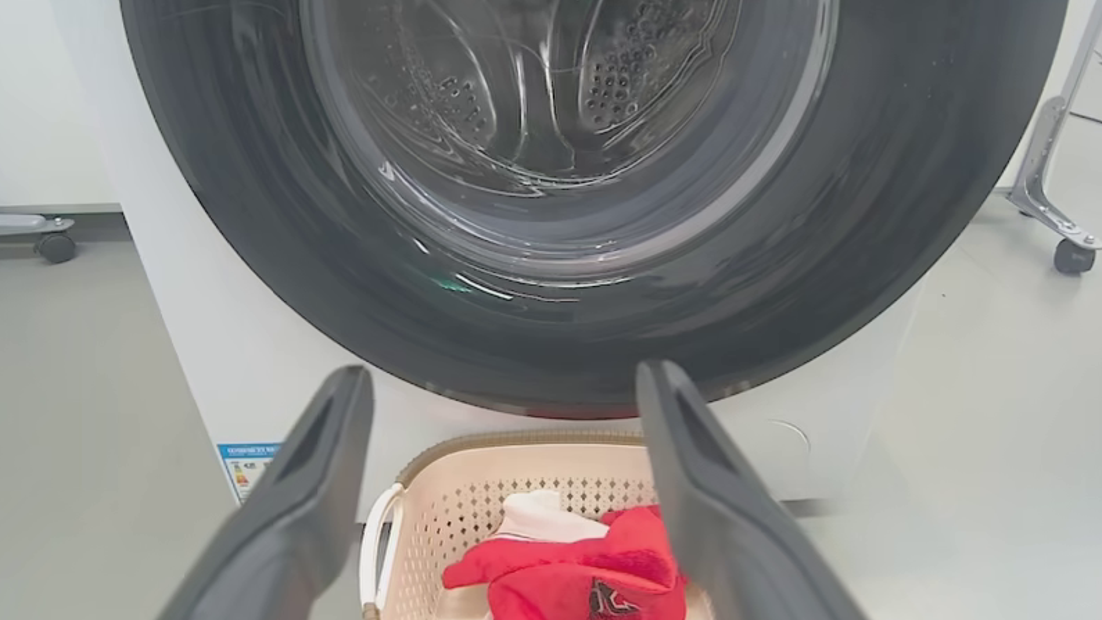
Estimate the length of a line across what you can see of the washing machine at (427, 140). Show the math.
True size ≈ 51.6 cm
Edge pixels: (100, 140), (1018, 140)
Size in pixels = 1018 − 100 = 918 px
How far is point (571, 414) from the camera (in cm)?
47.3
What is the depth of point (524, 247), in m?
0.477
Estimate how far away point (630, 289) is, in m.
0.451
